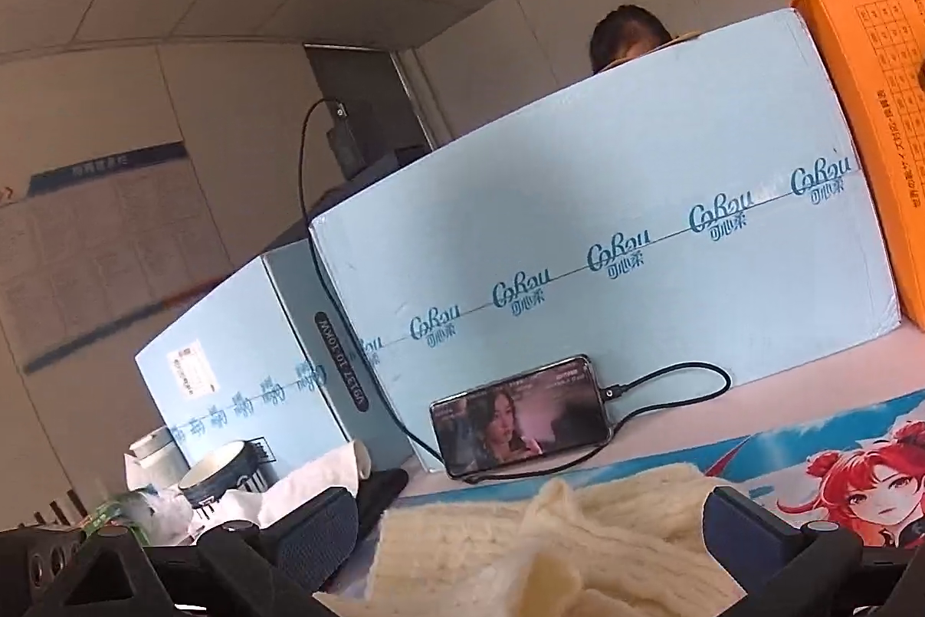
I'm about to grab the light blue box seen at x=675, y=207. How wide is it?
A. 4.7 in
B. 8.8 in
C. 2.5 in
B. 8.8 in
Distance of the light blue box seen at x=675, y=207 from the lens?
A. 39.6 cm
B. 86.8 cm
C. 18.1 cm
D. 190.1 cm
A. 39.6 cm
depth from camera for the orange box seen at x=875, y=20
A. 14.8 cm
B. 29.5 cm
B. 29.5 cm
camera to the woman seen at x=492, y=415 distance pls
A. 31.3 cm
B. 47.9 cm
B. 47.9 cm
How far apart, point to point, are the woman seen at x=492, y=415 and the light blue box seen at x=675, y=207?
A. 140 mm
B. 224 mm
B. 224 mm
